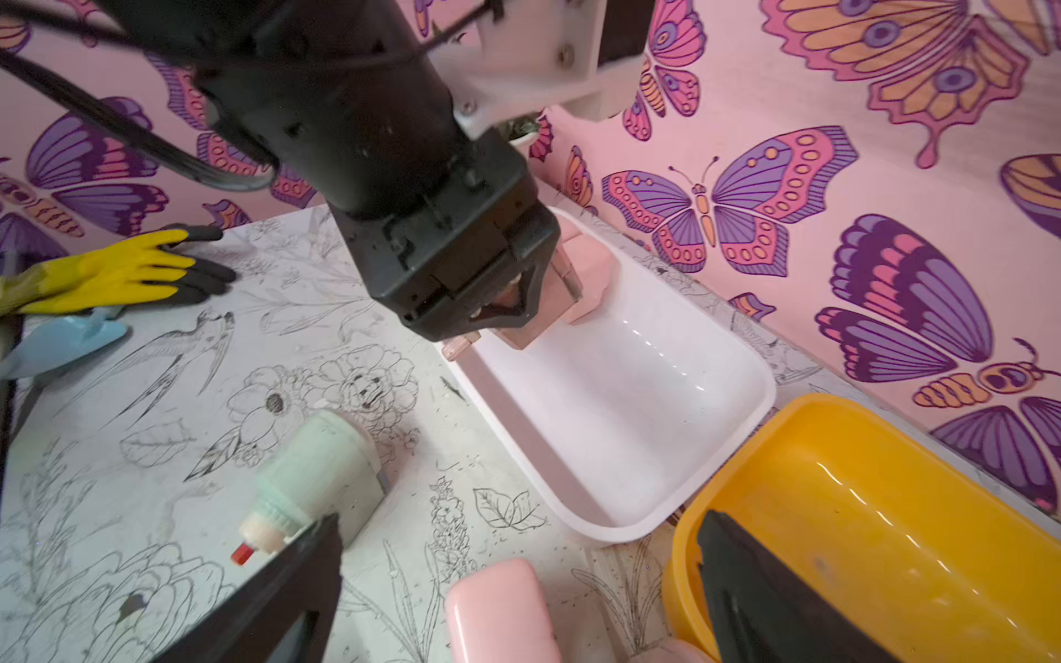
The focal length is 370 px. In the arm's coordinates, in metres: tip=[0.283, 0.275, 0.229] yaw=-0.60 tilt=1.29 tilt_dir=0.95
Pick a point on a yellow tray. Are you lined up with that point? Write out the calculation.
Yellow tray: pixel (937, 569)
Spot straight below the gripper: (497, 649)
Error right in the image ≈ 0.350 m
Error up in the image ≈ 0.064 m
Image right, in the arm's axes = (cos(yaw), sin(yaw)) = (cos(-0.60), sin(-0.60)) = (0.825, -0.565)
Image up, in the arm's axes = (-sin(yaw), cos(yaw)) = (0.565, 0.825)
Move = error right * image right + error up * image up = 0.350 * (0.825, -0.565) + 0.064 * (0.565, 0.825) = (0.325, -0.145) m
Goal = tip + move = (0.283, 0.275) + (0.325, -0.145) = (0.608, 0.130) m
Distance to move = sqrt(0.325^2 + (-0.145)^2) = 0.356 m
Lined up (within 0.02 m)? 0.356 >= 0.02, so no
